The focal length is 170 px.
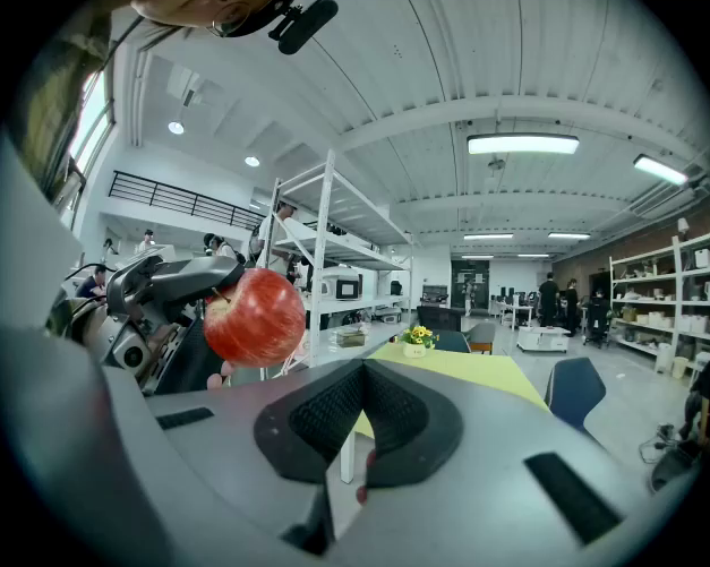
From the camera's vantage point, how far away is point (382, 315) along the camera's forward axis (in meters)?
2.44

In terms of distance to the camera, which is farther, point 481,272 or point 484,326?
point 481,272

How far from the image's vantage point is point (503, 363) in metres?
0.71

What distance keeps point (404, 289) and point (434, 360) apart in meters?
5.63

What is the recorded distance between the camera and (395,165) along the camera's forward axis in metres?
2.23

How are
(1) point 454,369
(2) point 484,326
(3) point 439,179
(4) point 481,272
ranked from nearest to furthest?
(1) point 454,369, (2) point 484,326, (3) point 439,179, (4) point 481,272

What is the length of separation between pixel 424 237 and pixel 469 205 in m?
2.53

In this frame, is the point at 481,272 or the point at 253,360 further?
the point at 481,272

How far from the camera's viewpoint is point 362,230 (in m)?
2.15

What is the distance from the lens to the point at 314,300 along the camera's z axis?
3.084 ft

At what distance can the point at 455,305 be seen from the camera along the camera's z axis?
569.1 centimetres

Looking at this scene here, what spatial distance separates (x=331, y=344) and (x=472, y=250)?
5.99 metres

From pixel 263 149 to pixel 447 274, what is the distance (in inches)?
241.46

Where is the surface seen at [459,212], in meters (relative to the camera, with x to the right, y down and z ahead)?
(2.379, -1.627, 3.358)

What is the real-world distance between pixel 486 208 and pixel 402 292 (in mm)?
4037

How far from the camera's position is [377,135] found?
4.733 ft

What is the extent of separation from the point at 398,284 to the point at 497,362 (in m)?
5.40

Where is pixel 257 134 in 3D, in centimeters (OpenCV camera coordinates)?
(-150.4, -224.1, 188.5)

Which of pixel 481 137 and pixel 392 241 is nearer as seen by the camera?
pixel 481 137

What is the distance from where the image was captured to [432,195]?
2893 mm

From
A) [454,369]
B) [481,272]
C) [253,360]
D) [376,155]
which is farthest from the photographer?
[481,272]

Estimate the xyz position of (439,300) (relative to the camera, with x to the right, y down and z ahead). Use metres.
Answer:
(2.990, 0.616, 5.644)

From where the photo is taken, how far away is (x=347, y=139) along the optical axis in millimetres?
1640
